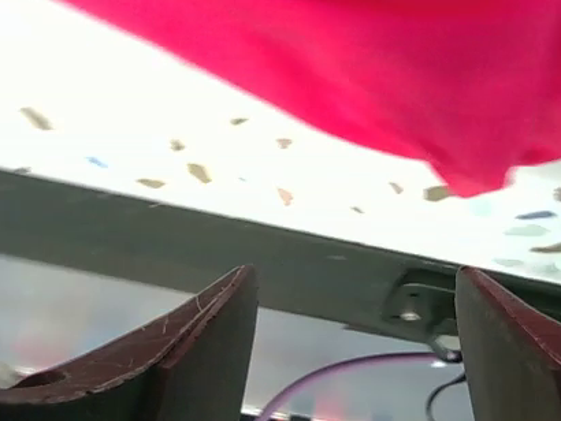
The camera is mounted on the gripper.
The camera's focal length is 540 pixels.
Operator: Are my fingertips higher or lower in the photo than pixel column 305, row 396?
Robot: higher
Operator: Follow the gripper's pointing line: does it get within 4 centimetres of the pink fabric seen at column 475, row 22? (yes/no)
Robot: no
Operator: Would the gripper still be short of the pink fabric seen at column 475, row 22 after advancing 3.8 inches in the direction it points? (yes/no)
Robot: no
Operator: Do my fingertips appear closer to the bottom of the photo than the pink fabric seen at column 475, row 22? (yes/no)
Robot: yes
